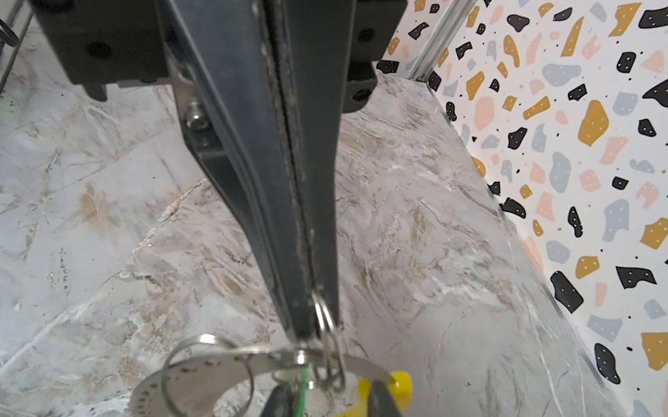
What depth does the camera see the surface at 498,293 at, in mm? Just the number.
544

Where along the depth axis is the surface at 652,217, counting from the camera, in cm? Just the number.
51.1

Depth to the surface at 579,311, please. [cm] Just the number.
59.1

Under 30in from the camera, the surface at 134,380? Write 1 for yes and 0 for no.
1

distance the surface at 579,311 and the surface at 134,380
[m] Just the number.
0.599

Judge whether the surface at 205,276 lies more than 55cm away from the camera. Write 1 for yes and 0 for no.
0

